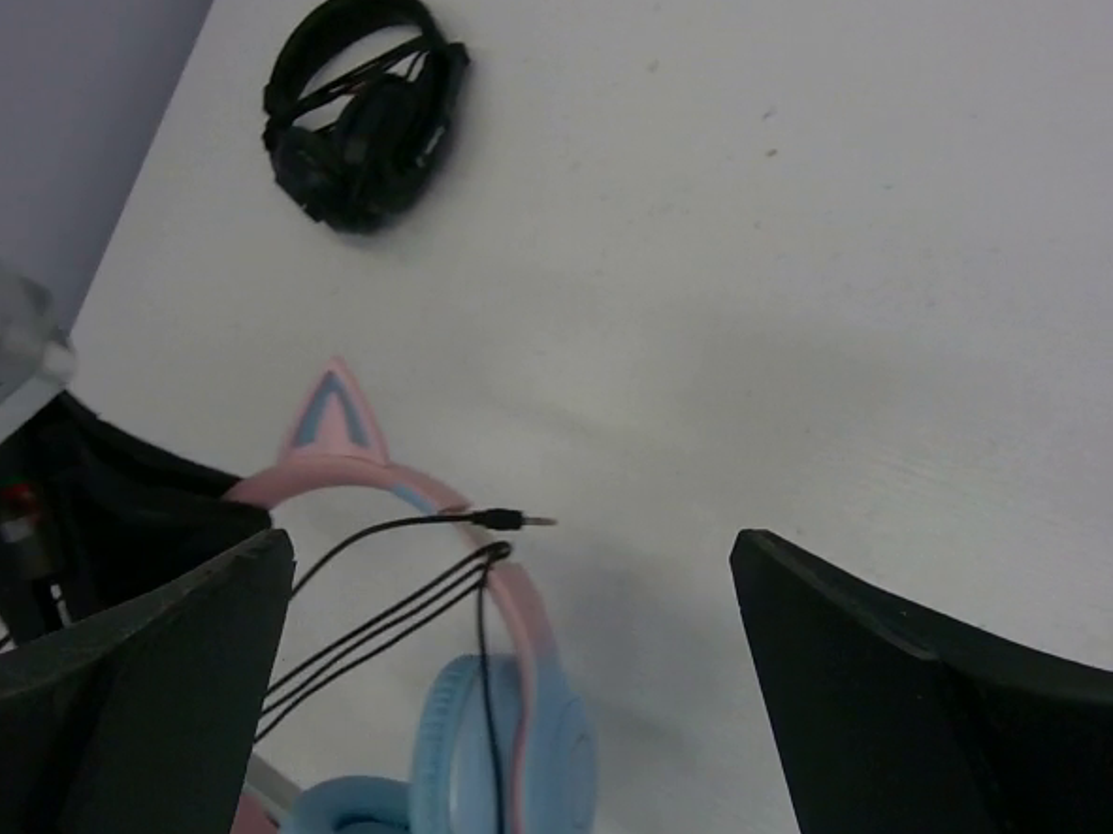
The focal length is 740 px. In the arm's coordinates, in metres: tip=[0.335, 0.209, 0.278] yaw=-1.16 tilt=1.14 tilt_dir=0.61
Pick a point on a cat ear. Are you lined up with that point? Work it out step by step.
Cat ear: pixel (336, 420)
Where the gripper would land if lowered straight down: (730, 588)
Offset right in the image ≈ -0.123 m
Offset up in the image ≈ 0.064 m
Image right, in the arm's axes = (cos(yaw), sin(yaw)) = (cos(-1.16), sin(-1.16)) = (0.399, -0.917)
Image up, in the arm's axes = (-sin(yaw), cos(yaw)) = (0.917, 0.399)
Move = offset right · image right + offset up · image up = -0.123 · (0.399, -0.917) + 0.064 · (0.917, 0.399) = (0.010, 0.138) m
Goal = tip + move = (0.335, 0.209) + (0.010, 0.138) = (0.345, 0.347) m
Distance to move = √(0.010² + 0.138²) = 0.138 m
Lined up (within 0.02 m)? 0.138 ≥ 0.02, so no
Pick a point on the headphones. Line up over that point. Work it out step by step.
Headphones: pixel (356, 170)
Where the gripper would land if lowered straight down: (730, 588)
Offset right in the image ≈ -0.210 m
Offset up in the image ≈ 0.277 m
Image right, in the arm's axes = (cos(yaw), sin(yaw)) = (cos(-1.16), sin(-1.16)) = (0.399, -0.917)
Image up, in the arm's axes = (-sin(yaw), cos(yaw)) = (0.917, 0.399)
Move = offset right · image right + offset up · image up = -0.210 · (0.399, -0.917) + 0.277 · (0.917, 0.399) = (0.170, 0.303) m
Goal = tip + move = (0.335, 0.209) + (0.170, 0.303) = (0.505, 0.512) m
Distance to move = √(0.170² + 0.303²) = 0.347 m
Lined up before the move (within 0.02 m)? 0.347 ≥ 0.02, so no
